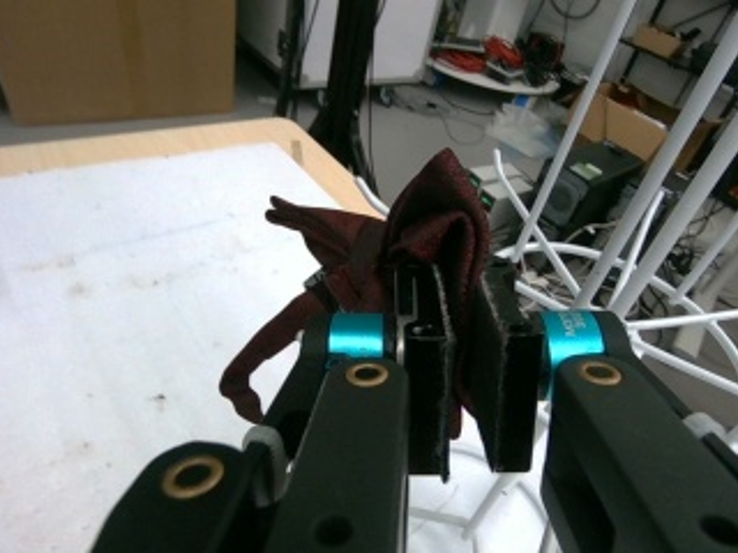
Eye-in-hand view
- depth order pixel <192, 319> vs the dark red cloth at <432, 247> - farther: Pixel <192, 319>
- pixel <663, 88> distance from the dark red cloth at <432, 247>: 331.0cm
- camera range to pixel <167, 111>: 193.5cm
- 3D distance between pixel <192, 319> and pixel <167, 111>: 177.6cm
